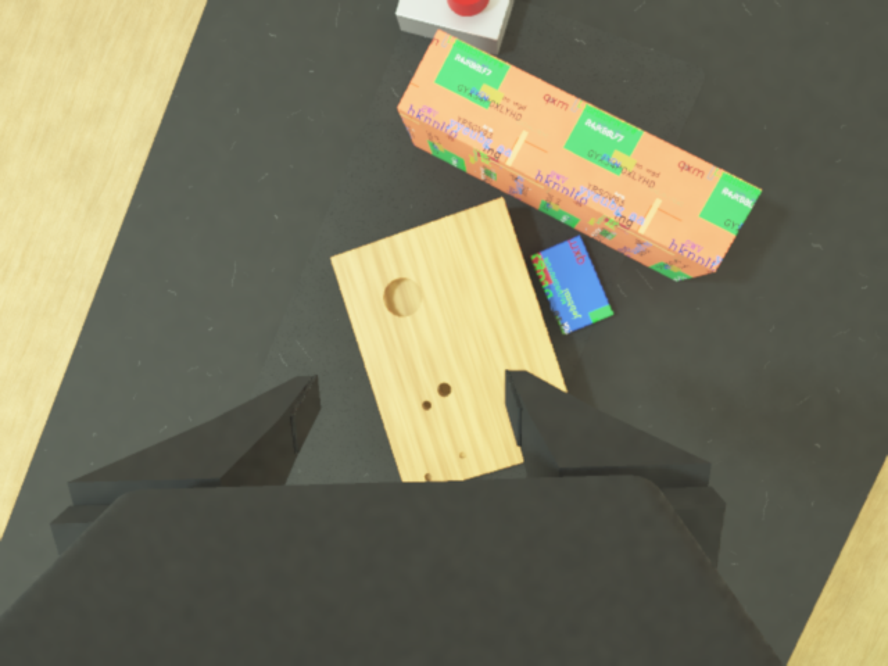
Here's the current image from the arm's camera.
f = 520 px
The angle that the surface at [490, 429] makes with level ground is 0 degrees.
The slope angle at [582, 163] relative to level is 0 degrees.
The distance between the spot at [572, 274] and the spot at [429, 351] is 13 cm.
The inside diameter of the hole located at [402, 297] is 3 cm.
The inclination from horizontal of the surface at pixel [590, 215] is 89 degrees.
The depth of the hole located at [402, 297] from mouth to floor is 1 cm.
